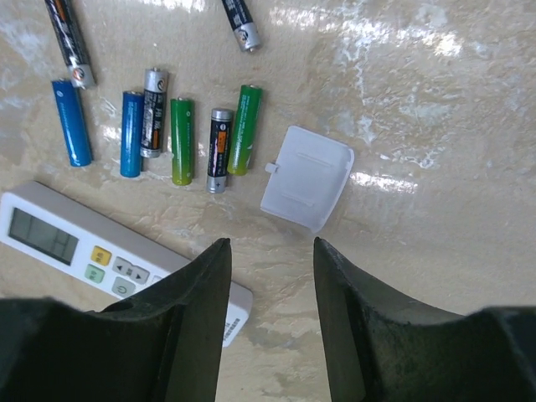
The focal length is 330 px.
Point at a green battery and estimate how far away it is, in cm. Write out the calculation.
Pixel: (244, 131)
Opposite edges: (236, 174), (253, 85)
Size in the image = √((253 - 236)² + (174 - 85)²) = 91 px
Actual size ≈ 4.3 cm
Depth = focal length × actual size / size in the image = 330 × 4.3 / 91 = 15.6 cm
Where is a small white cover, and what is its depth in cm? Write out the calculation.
Pixel: (310, 172)
Opposite edges: (286, 219), (322, 137)
Size in the image = √((322 - 286)² + (219 - 137)²) = 90 px
Actual size ≈ 4.9 cm
Depth = focal length × actual size / size in the image = 330 × 4.9 / 90 = 18.0 cm
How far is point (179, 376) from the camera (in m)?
0.070
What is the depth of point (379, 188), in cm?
17.0
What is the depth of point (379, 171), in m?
0.167
